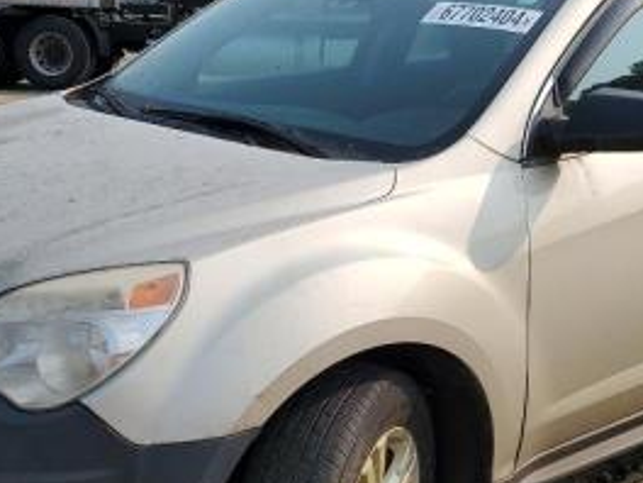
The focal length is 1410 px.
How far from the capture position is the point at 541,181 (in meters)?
3.58

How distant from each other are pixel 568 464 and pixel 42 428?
1.66 metres

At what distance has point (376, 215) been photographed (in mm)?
3200

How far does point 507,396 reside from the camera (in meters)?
3.47

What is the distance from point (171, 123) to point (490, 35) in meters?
0.89

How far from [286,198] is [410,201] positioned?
1.04 feet

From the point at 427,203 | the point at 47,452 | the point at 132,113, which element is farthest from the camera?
the point at 132,113

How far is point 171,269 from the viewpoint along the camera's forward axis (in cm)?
285

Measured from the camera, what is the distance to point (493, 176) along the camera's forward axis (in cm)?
348

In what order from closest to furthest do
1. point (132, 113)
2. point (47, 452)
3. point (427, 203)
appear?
point (47, 452)
point (427, 203)
point (132, 113)

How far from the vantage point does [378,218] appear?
320 centimetres

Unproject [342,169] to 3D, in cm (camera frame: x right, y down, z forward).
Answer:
(5, -17, 334)

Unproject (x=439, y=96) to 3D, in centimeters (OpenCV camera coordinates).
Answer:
(31, -38, 371)

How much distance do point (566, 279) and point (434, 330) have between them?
0.56m

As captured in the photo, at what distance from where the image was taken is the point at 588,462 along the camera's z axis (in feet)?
12.7

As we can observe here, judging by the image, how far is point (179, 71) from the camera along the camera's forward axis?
4306 millimetres

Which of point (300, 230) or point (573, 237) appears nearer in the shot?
point (300, 230)

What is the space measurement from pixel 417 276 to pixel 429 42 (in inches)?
38.2

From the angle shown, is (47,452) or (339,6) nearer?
(47,452)

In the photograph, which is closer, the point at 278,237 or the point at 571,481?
the point at 278,237

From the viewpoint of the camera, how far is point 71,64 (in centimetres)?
1813

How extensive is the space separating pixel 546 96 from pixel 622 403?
91 cm

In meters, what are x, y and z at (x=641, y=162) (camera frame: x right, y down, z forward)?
(0.88, -0.22, 3.88)
